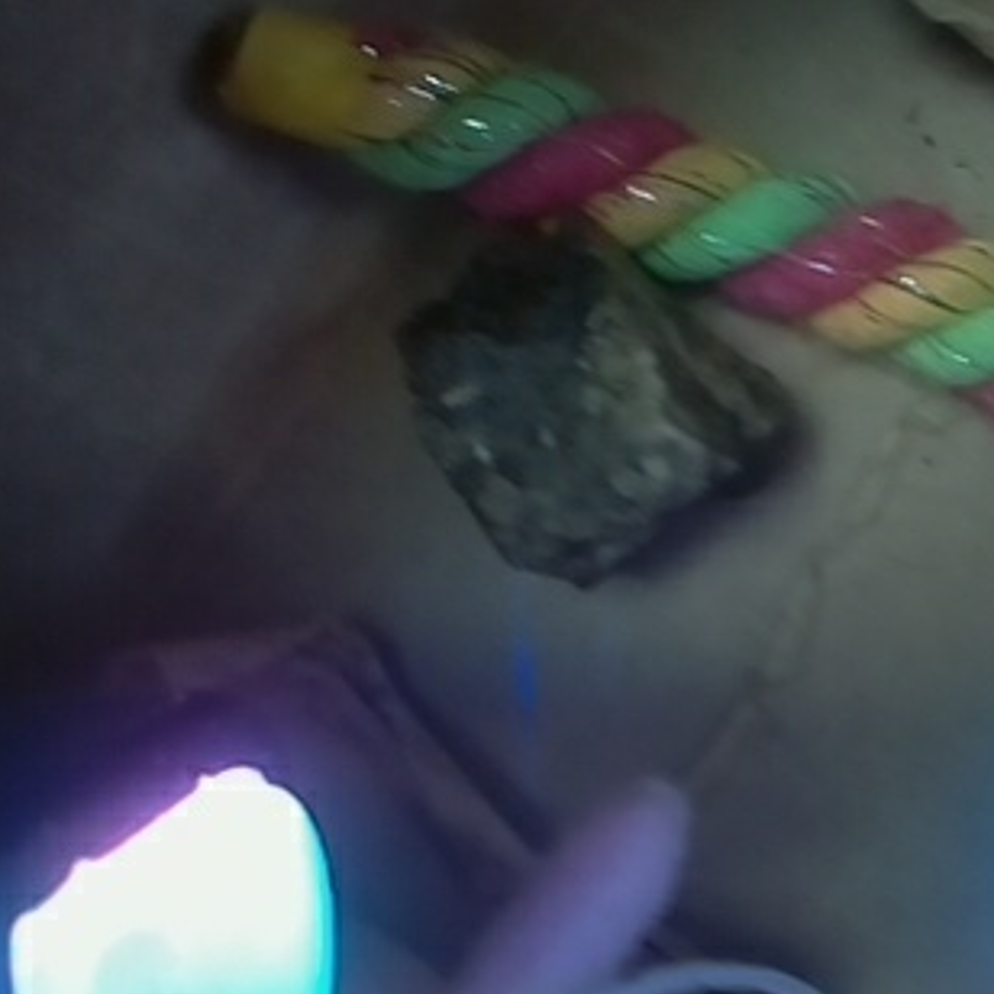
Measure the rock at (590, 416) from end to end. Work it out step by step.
Physical size ~ 3.4 cm
Opposite edges: (460, 279), (680, 511)
Size in pixels = sqrt((680 - 460)**2 + (511 - 279)**2) = 320 px
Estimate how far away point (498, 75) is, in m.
0.116
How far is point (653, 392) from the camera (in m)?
0.101
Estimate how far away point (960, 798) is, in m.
0.121
